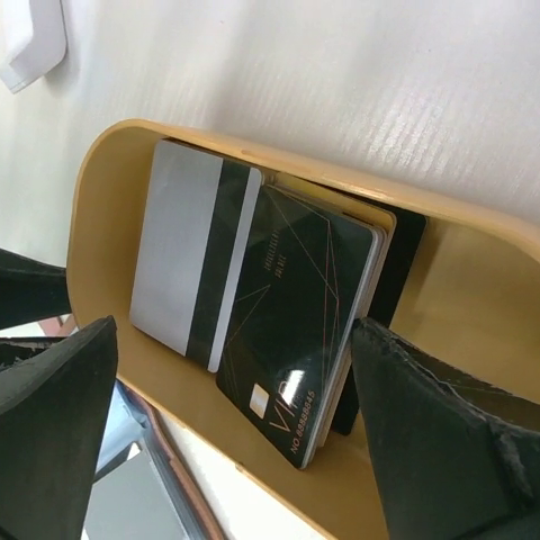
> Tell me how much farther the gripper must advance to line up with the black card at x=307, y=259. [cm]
1.8 centimeters
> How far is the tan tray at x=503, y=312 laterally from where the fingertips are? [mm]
right by 78 millimeters
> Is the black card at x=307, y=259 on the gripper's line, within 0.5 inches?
no
